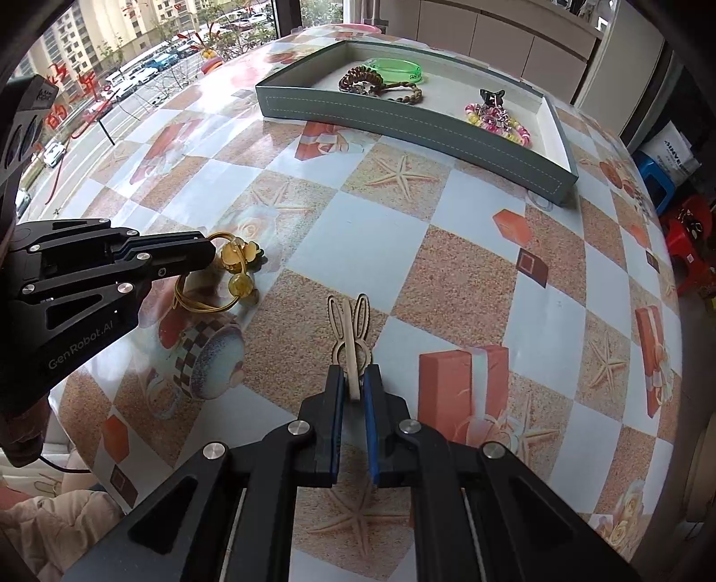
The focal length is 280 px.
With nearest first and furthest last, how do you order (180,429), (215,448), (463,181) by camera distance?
(215,448) → (180,429) → (463,181)

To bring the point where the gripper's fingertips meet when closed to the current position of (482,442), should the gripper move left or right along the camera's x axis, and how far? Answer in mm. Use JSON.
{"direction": "right", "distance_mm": 64}

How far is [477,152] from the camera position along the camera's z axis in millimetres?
172

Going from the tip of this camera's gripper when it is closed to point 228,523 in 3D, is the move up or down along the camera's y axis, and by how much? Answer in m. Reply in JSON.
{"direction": "down", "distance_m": 0.020}

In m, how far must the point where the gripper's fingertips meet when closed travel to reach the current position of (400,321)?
0.038

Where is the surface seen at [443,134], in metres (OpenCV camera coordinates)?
(0.071, -0.131, 0.172)

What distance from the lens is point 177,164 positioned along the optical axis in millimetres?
194

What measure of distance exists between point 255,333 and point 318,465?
8.8 cm

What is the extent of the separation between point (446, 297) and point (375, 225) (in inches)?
2.36

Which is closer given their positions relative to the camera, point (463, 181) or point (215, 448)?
point (215, 448)

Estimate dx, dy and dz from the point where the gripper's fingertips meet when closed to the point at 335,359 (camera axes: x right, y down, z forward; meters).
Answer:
(-0.008, -0.011, 0.002)

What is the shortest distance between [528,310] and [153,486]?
0.800 ft

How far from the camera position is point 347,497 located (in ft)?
0.347

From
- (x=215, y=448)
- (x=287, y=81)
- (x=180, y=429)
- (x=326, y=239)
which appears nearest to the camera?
(x=215, y=448)

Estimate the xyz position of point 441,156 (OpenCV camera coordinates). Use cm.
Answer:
(7.2, -12.0, 18.8)

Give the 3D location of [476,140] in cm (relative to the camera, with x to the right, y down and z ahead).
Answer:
(9.4, -12.4, 16.3)

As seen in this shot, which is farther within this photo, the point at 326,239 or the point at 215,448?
the point at 326,239

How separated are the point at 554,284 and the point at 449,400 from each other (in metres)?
0.108

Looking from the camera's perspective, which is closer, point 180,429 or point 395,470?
point 395,470

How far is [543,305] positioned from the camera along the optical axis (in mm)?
140

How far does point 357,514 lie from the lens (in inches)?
4.04

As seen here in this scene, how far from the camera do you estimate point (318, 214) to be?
16.4 cm

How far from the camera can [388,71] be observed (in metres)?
0.228

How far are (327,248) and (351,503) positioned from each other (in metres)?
0.135

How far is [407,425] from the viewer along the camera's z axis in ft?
0.246

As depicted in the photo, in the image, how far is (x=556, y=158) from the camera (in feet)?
0.595

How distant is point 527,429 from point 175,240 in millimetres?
218
